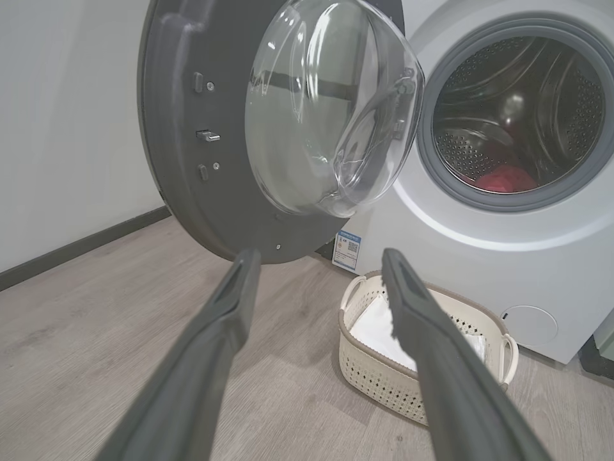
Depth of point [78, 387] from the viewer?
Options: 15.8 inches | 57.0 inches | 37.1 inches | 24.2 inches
24.2 inches

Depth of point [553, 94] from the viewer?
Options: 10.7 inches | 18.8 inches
18.8 inches

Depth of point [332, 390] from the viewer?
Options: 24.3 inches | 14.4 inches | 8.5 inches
24.3 inches

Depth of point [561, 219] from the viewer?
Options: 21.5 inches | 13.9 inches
21.5 inches

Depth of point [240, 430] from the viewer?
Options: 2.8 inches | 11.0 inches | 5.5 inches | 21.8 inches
21.8 inches

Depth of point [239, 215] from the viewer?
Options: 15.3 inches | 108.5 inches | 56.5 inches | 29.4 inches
15.3 inches

